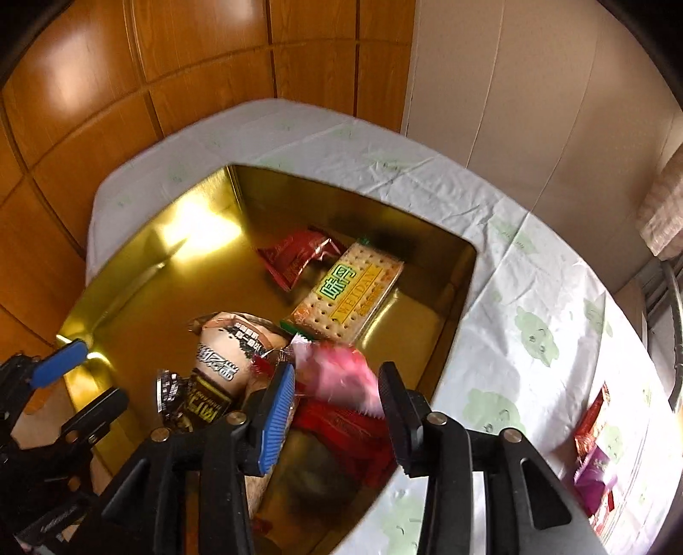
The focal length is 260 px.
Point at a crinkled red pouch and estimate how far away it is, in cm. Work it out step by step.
Pixel: (295, 258)
Edge pixels: (269, 273), (326, 233)
Size in pixels = √((326 - 269)² + (273 - 233)²) = 70 px
Physical size ≈ 5.7 cm
Depth = focal length · physical size / size in pixels = 260 · 5.7 / 70 = 21.2 cm
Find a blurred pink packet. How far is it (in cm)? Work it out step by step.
Pixel: (337, 375)
Edge pixels: (329, 403), (347, 347)
Size in pixels = √((347 - 329)² + (403 - 347)²) = 59 px
Physical size ≈ 3.3 cm
Depth = focal length · physical size / size in pixels = 260 · 3.3 / 59 = 14.5 cm
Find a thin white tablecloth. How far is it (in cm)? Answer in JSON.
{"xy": [534, 299], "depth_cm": 20.8}
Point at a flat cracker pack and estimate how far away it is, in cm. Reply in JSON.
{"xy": [348, 295], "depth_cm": 19.1}
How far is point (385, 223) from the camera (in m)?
0.213
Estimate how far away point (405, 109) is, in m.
1.089
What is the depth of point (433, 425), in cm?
6.9
